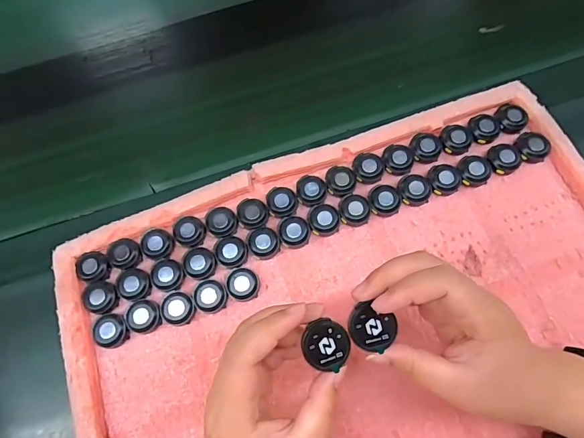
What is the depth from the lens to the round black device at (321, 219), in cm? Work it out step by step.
Edges: (307, 219), (339, 219)
Real span across the line of sight ≈ 3.1 cm
Span in the image = 339 - 307 = 32 px
Focal length ≈ 380 px
Distance from the camera = focal length × real span / span in the image = 380 × 3.1 / 32 = 36.8 cm
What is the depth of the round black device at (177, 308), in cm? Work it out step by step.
Edges: (160, 308), (195, 308)
Real span across the line of sight ≈ 3.1 cm
Span in the image = 195 - 160 = 35 px
Distance from the camera = focal length × real span / span in the image = 380 × 3.1 / 35 = 33.7 cm
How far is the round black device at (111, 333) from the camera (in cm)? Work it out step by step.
Edges: (92, 330), (129, 331)
Real span across the line of sight ≈ 3.2 cm
Span in the image = √((129 - 92)² + (331 - 330)²) = 37 px
Distance from the camera = focal length × real span / span in the image = 380 × 3.2 / 37 = 32.9 cm
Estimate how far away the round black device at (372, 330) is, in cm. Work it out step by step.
Edges: (372, 300), (372, 352)
Real span across the line of sight ≈ 3.2 cm
Span in the image = 352 - 300 = 52 px
Distance from the camera = focal length × real span / span in the image = 380 × 3.2 / 52 = 23.4 cm
